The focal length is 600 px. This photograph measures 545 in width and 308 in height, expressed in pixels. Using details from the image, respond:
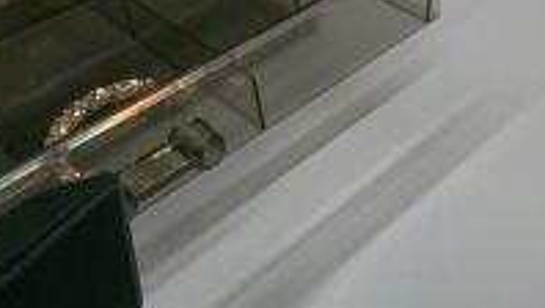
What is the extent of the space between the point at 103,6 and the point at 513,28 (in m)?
0.16

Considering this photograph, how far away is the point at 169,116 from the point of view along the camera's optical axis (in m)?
0.15

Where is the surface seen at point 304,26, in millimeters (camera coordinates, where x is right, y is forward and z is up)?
(9, 167, 34)

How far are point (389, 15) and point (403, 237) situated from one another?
7.0 cm

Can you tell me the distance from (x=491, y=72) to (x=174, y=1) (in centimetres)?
12.2

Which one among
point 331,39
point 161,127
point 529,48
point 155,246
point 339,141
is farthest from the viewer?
point 529,48

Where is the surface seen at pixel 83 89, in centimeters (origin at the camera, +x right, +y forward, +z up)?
(-6.0, 21.5, 2.0)

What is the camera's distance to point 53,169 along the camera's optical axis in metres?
0.13

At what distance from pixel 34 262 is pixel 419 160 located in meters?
0.15

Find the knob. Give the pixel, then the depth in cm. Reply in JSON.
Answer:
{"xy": [180, 147], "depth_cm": 15.2}

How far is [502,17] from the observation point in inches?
10.33

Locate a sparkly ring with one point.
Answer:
[92, 105]

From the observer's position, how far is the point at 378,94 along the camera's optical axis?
0.23 meters

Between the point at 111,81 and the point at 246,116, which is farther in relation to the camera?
the point at 111,81

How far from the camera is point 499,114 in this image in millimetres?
215

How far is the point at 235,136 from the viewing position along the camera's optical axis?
0.17m

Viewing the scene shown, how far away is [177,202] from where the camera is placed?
21.0 centimetres

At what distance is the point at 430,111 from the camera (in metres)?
0.22

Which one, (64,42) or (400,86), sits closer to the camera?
(64,42)
